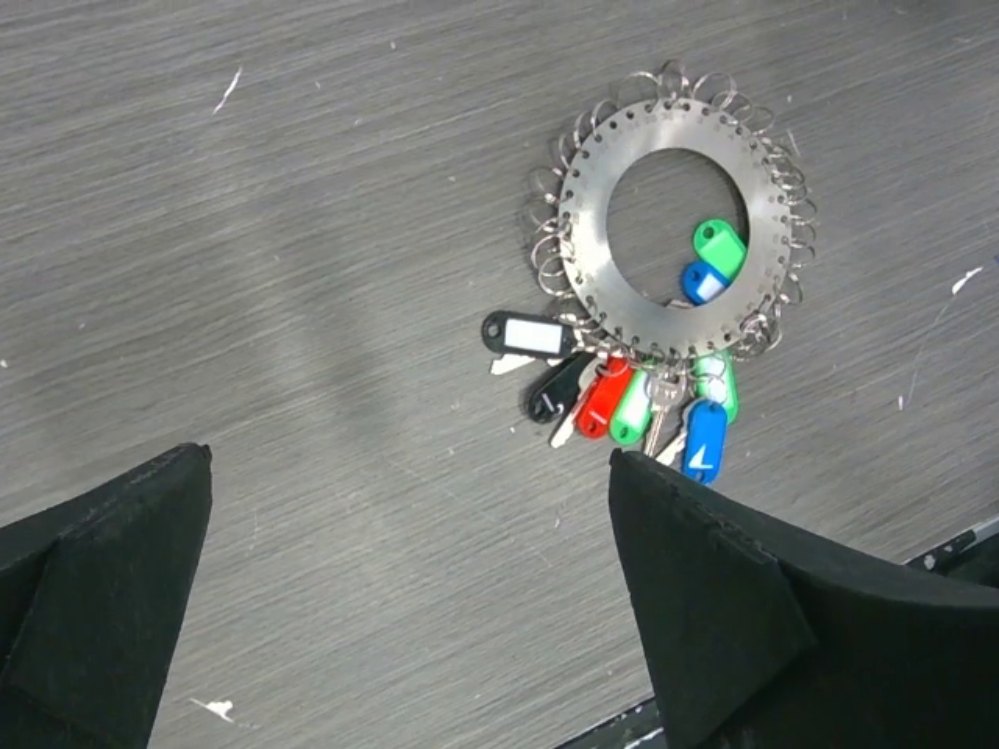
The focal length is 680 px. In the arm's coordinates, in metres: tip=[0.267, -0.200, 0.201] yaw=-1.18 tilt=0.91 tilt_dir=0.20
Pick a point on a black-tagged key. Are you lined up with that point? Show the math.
Black-tagged key: at (537, 336)
Going straight down, the gripper lands at: (323, 422)
Gap right in the image ≈ 0.108 m
Gap up in the image ≈ 0.043 m
Image right, in the arm's axes = (cos(yaw), sin(yaw)) = (cos(-1.18), sin(-1.18)) = (0.381, -0.925)
Image up, in the arm's axes = (-sin(yaw), cos(yaw)) = (0.925, 0.381)
Move = gap right × image right + gap up × image up = 0.108 × (0.381, -0.925) + 0.043 × (0.925, 0.381) = (0.081, -0.084) m
New position = tip + move = (0.267, -0.200) + (0.081, -0.084) = (0.348, -0.284) m
Distance to move = √(0.081² + (-0.084)²) = 0.117 m
Lined up (within 0.02 m)? 0.117 ≥ 0.02, so no
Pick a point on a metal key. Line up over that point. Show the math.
Metal key: at (665, 390)
Going straight down, the gripper lands at: (323, 422)
Gap right in the image ≈ 0.185 m
Gap up in the image ≈ 0.016 m
Image right, in the arm's axes = (cos(yaw), sin(yaw)) = (cos(-1.18), sin(-1.18)) = (0.381, -0.925)
Image up, in the arm's axes = (-sin(yaw), cos(yaw)) = (0.925, 0.381)
Move = gap right × image right + gap up × image up = 0.185 × (0.381, -0.925) + 0.016 × (0.925, 0.381) = (0.085, -0.165) m
New position = tip + move = (0.267, -0.200) + (0.085, -0.165) = (0.352, -0.365) m
Distance to move = √(0.085² + (-0.165)²) = 0.186 m
Lined up to begin with (within 0.02 m)? 0.186 ≥ 0.02, so no
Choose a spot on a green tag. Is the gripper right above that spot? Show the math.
Green tag: at (715, 241)
Going straight down, the gripper lands at: (323, 422)
Gap right in the image ≈ 0.212 m
Gap up in the image ≈ 0.098 m
Image right, in the arm's axes = (cos(yaw), sin(yaw)) = (cos(-1.18), sin(-1.18)) = (0.381, -0.925)
Image up, in the arm's axes = (-sin(yaw), cos(yaw)) = (0.925, 0.381)
Move = gap right × image right + gap up × image up = 0.212 × (0.381, -0.925) + 0.098 × (0.925, 0.381) = (0.171, -0.159) m
New position = tip + move = (0.267, -0.200) + (0.171, -0.159) = (0.438, -0.359) m
Distance to move = √(0.171² + (-0.159)²) = 0.233 m
Lined up (within 0.02 m)? 0.233 ≥ 0.02, so no
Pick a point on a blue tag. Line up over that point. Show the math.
Blue tag: at (707, 417)
Going straight down, the gripper lands at: (323, 422)
Gap right in the image ≈ 0.207 m
Gap up in the image ≈ 0.001 m
Image right, in the arm's axes = (cos(yaw), sin(yaw)) = (cos(-1.18), sin(-1.18)) = (0.381, -0.925)
Image up, in the arm's axes = (-sin(yaw), cos(yaw)) = (0.925, 0.381)
Move = gap right × image right + gap up × image up = 0.207 × (0.381, -0.925) + 0.001 × (0.925, 0.381) = (0.080, -0.191) m
New position = tip + move = (0.267, -0.200) + (0.080, -0.191) = (0.347, -0.391) m
Distance to move = √(0.080² + (-0.191)²) = 0.207 m
Lined up to begin with (within 0.02 m)? 0.207 ≥ 0.02, so no
